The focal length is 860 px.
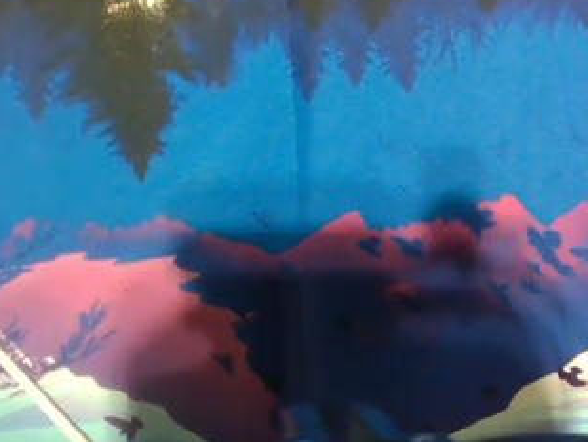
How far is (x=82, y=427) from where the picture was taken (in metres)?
0.425

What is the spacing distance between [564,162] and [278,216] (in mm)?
140

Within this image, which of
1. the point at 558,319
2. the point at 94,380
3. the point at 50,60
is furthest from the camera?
the point at 558,319

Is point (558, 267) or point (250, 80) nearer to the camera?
point (250, 80)

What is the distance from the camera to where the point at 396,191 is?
42.9 cm

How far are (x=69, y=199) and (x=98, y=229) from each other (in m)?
0.020

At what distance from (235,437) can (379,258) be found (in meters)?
0.116

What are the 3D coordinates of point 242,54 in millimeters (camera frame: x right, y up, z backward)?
(-24, 79, -408)

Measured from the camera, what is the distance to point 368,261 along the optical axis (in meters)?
0.432

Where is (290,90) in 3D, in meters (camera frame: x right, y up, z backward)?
(-0.002, 0.062, -0.413)

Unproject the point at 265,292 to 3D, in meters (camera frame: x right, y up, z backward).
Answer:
(-0.014, -0.035, -0.427)

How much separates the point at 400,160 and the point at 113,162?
139 mm

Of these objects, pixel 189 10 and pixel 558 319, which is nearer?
pixel 189 10

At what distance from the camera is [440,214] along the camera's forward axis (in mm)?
434

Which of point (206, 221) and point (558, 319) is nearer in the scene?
point (206, 221)

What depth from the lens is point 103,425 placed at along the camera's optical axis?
426 millimetres

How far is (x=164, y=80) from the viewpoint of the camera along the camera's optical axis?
405 mm

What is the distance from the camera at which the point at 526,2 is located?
0.423 m

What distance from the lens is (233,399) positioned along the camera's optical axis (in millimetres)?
434

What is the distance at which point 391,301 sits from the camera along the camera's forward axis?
437 mm

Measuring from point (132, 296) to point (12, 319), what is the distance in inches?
2.38

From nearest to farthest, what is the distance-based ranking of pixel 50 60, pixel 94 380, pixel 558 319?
1. pixel 50 60
2. pixel 94 380
3. pixel 558 319

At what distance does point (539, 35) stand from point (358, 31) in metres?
0.086
